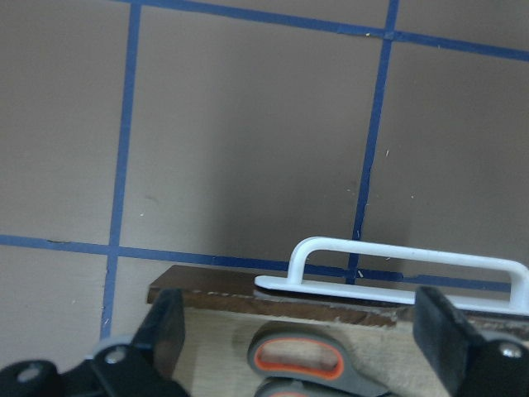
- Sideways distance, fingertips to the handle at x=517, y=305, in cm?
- Right by 15.3 cm
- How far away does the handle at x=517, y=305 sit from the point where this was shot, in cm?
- Approximately 26.1 cm
